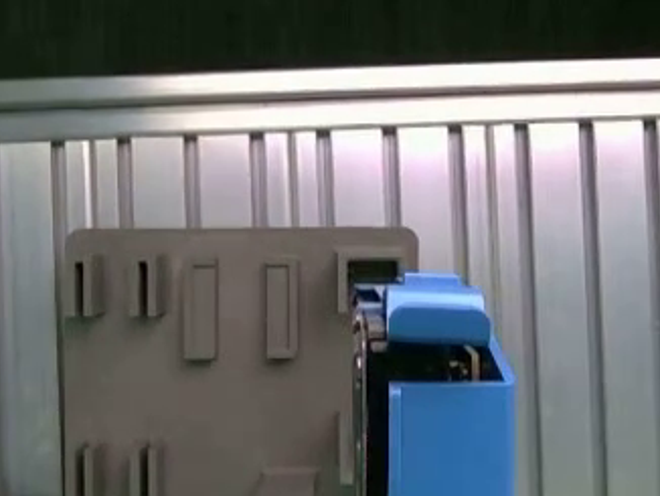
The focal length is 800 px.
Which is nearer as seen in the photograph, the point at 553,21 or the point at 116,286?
the point at 116,286

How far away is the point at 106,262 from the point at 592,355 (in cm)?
29.2

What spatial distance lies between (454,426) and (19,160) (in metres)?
0.42

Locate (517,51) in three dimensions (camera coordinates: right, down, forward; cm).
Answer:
(30.2, -31.7, 126.8)

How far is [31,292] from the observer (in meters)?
0.48

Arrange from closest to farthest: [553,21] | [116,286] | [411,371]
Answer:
1. [411,371]
2. [116,286]
3. [553,21]

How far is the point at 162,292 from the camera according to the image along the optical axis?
1.530ft

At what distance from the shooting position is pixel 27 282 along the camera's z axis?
0.48 metres

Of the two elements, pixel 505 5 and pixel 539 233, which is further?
pixel 505 5

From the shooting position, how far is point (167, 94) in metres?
0.48

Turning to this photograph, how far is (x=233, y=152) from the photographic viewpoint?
1.571 ft

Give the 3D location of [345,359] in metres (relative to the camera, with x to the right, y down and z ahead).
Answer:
(0.009, 0.065, 0.470)

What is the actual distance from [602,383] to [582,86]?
7.10 inches

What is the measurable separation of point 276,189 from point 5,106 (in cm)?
16.8

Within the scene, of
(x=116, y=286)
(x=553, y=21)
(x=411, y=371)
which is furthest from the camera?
(x=553, y=21)

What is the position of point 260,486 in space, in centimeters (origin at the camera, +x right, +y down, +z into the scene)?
(-3.8, 13.2, 44.9)

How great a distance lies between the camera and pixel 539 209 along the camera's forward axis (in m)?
0.48

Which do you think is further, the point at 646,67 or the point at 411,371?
the point at 646,67

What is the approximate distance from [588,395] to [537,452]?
4.6 centimetres

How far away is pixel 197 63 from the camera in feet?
4.21

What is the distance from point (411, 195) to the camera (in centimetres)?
47.7

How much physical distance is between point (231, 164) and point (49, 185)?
0.356 feet

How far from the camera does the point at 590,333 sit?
47.6 cm
